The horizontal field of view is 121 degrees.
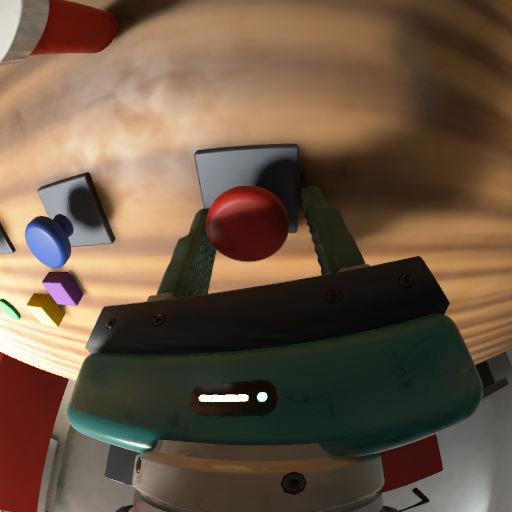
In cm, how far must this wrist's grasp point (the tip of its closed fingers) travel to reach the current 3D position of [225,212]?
4.8

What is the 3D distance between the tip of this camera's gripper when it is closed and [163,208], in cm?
6.5

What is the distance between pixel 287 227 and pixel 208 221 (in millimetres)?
37

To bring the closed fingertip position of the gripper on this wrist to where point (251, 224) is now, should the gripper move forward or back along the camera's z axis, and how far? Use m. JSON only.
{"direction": "back", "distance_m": 0.040}

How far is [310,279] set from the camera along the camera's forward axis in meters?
0.066

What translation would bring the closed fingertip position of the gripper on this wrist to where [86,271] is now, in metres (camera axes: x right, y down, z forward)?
(-0.167, 0.043, 0.046)

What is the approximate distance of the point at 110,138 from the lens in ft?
0.397

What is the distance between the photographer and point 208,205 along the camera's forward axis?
0.148 meters

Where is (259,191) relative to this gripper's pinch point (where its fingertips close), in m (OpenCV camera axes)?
(0.000, 0.000, -0.046)

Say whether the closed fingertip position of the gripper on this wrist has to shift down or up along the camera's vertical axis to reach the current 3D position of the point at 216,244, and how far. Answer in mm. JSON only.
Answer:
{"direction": "down", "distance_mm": 23}

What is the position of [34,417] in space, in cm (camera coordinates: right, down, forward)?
(-139.2, 101.5, 81.8)

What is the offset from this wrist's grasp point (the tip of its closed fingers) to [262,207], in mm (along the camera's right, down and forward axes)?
(1, 7, -46)

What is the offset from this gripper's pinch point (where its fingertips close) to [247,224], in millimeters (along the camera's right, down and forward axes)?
(-5, 14, -40)

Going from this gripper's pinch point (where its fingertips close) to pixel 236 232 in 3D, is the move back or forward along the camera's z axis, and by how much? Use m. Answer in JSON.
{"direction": "back", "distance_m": 0.038}

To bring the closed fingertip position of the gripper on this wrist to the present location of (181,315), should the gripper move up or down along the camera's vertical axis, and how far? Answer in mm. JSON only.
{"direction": "down", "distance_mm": 46}

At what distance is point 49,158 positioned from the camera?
12.3cm

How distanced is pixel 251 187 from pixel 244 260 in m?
0.038

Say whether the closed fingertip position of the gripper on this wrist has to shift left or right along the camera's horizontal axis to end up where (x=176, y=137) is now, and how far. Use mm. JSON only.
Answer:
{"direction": "left", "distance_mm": 48}

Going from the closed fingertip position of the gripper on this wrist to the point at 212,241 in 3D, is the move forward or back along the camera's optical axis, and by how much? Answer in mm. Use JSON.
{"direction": "back", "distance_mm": 34}
